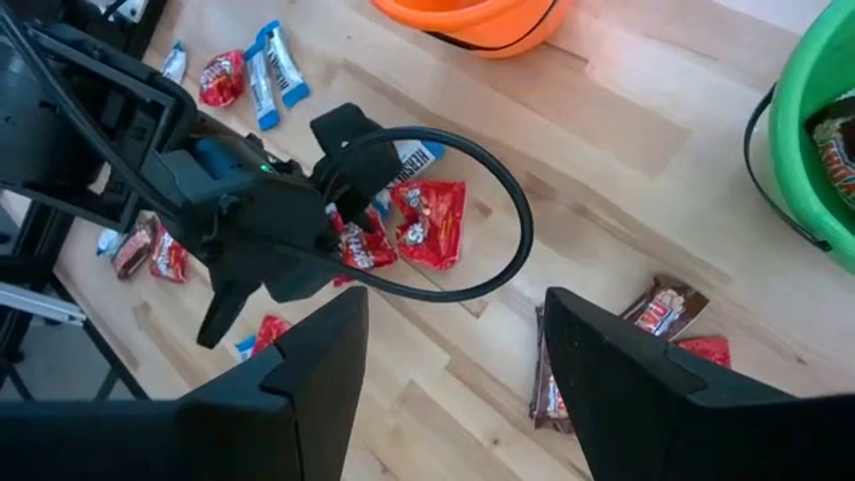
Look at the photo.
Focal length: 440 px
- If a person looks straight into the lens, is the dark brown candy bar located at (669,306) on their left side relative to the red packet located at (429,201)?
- yes
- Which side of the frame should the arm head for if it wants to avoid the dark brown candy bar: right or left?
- left
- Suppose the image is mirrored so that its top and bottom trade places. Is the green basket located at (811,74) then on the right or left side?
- right
